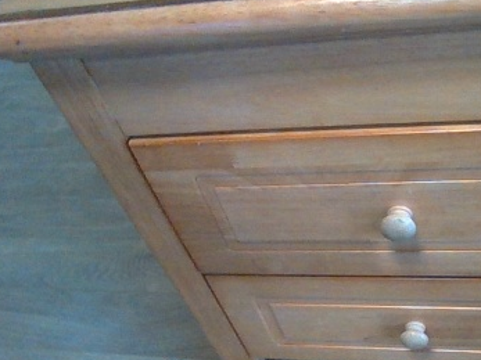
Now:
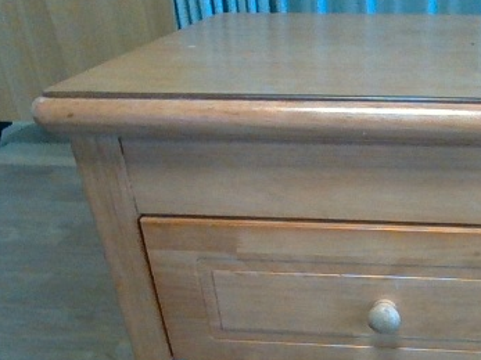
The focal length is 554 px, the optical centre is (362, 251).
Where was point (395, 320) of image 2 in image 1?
[410, 228]
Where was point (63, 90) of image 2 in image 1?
[4, 12]
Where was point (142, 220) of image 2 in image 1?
[130, 143]
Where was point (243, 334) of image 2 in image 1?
[259, 245]
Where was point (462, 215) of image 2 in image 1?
[476, 111]
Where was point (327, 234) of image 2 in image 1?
[325, 143]
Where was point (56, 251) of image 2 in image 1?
hidden
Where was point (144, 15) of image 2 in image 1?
out of view
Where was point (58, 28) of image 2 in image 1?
out of view
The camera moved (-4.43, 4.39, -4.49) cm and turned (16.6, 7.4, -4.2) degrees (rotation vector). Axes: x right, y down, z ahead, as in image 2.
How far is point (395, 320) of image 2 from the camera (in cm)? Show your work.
Match in image 1: (410, 228)
Lens distortion: small
Corrected for the turn = (410, 228) rotated by (-16.6, -7.4, 4.2) degrees = (334, 392)
Shift in y = 392 - 320 = 72 px
Pixels from centre = 392 - 251 = 141 px
Depth = (focal length * move down - pixels from centre * move ahead) / shift = (554 * 4.39 - 141 * (-4.49)) / 72 = (2432.06 - (-633.09)) / 72 = 3065.15 / 72 = 42.6 cm
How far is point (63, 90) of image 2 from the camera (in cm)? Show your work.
Match in image 1: (4, 12)
Lens distortion: too large to triangulate
Depth by eye: about 36.7 cm
